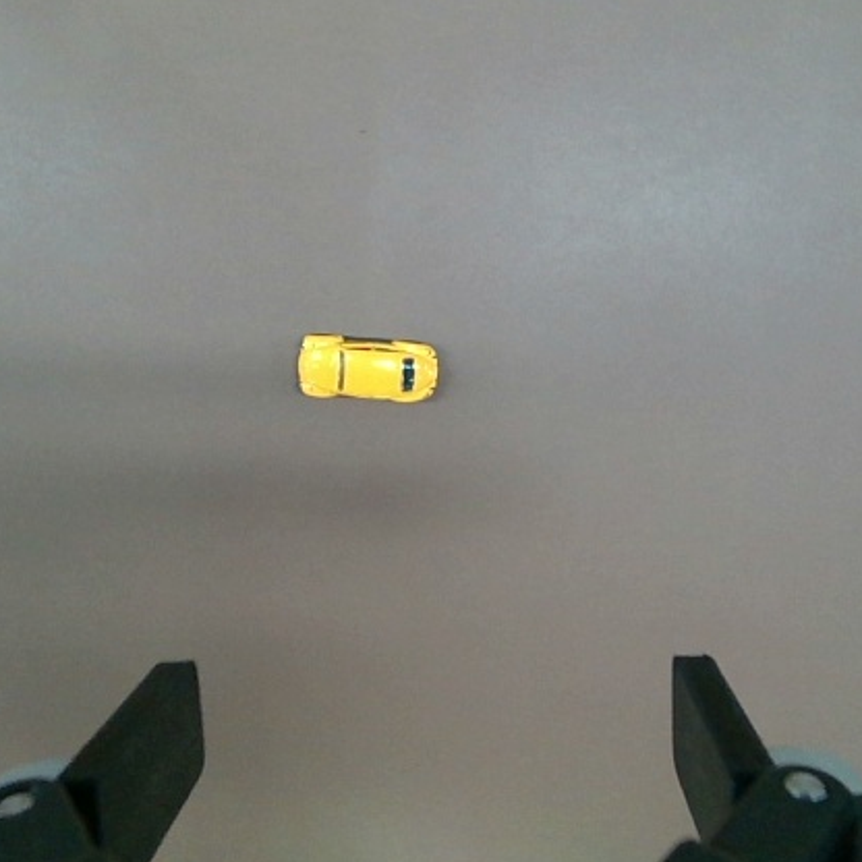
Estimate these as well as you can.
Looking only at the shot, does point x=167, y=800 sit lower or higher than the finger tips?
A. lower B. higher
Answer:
A
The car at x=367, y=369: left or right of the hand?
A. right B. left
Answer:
B
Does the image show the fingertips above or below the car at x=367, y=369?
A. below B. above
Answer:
A
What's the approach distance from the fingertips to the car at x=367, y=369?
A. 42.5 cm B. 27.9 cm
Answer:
A
